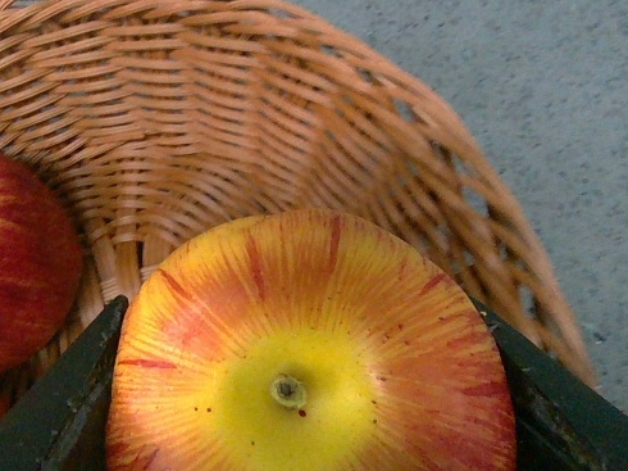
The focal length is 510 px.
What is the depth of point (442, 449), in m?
0.07
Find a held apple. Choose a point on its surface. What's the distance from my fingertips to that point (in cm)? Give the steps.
Where the fingertips would meet: pixel (282, 305), depth ≈ 10.2 cm
Held apple: pixel (309, 375), depth ≈ 7.0 cm
Ahead = object depth - fingertip depth = 7.0 - 10.2 = -3.2 cm
Right of the fingertips ≈ 0.1 cm
Down from the fingertips ≈ 0.3 cm
Total distance = √(ahead² + right² + down²) = √((-3.2)² + 0.1² + 0.3²) = 3.2 cm
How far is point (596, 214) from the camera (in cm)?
19.0
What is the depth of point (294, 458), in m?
0.07
